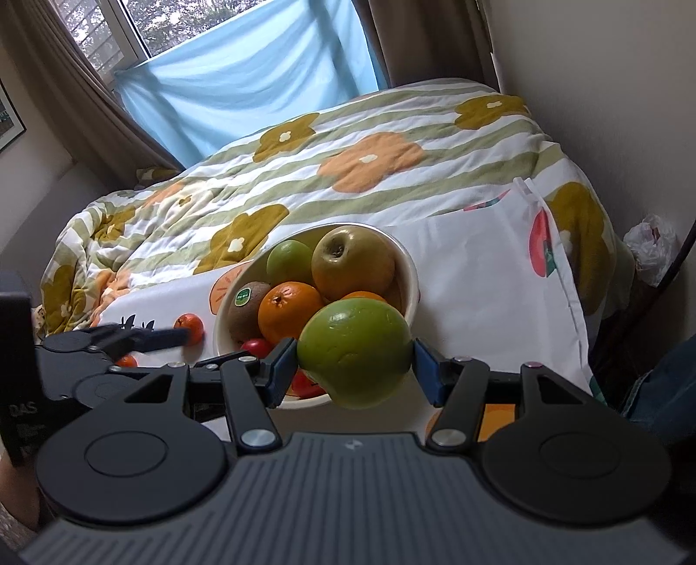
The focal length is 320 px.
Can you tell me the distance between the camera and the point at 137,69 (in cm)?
117.5

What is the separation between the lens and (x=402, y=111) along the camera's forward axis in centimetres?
95.8

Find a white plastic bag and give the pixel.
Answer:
(650, 250)

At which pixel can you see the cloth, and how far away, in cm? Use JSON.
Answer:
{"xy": [479, 278], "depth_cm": 27.7}

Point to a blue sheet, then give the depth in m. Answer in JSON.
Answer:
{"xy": [244, 78], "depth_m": 1.325}

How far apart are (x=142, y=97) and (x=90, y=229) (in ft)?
2.656

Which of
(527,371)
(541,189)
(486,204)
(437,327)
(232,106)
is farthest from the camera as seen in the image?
(232,106)

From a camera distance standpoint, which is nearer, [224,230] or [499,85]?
[224,230]

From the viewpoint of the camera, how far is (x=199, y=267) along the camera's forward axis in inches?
31.85

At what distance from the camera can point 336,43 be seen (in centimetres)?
124.3

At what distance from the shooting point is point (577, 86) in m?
0.615

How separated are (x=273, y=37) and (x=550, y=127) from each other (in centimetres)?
123.3

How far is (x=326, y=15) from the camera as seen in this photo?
3.733ft

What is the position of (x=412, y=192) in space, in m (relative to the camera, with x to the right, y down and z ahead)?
(0.132, -0.162, 0.689)

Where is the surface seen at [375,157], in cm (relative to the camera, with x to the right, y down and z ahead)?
(6.3, -29.2, 82.8)

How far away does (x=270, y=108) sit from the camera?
56.87 inches

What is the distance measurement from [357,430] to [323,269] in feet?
0.433

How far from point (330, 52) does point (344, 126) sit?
0.598m

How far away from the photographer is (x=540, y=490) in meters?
0.038

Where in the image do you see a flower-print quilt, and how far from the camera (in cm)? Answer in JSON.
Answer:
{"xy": [348, 144], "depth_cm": 93.4}

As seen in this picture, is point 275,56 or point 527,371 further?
point 275,56
